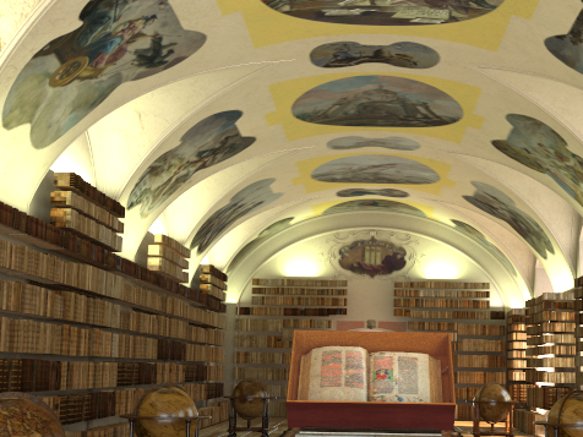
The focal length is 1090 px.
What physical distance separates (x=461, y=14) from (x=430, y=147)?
34.4ft

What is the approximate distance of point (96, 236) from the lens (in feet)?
64.8

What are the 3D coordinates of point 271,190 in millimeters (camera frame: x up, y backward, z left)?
(829, -32046, 581)

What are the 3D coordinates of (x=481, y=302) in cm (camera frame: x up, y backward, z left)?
(-299, -3801, -673)

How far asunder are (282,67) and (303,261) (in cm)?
1950

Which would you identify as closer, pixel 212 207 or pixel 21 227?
pixel 21 227

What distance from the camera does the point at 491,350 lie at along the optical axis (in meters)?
37.8

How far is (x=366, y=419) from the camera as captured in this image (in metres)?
8.06

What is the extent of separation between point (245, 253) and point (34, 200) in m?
21.4

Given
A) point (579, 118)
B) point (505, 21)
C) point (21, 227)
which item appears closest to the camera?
point (21, 227)

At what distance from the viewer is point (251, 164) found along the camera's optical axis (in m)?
28.5

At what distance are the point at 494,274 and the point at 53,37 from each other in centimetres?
2673

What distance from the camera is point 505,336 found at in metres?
38.5

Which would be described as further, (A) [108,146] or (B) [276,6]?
(A) [108,146]

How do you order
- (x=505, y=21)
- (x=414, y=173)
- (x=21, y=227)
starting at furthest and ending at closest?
(x=414, y=173) > (x=505, y=21) > (x=21, y=227)

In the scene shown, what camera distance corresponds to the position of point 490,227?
1429 inches

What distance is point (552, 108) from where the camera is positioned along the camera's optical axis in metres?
20.6

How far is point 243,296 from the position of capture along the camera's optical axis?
3949cm

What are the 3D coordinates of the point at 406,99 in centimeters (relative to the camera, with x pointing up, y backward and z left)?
(257, -2334, -248)

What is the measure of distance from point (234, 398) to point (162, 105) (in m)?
8.02

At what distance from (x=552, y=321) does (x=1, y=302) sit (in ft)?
67.3

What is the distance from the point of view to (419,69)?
20.9 m
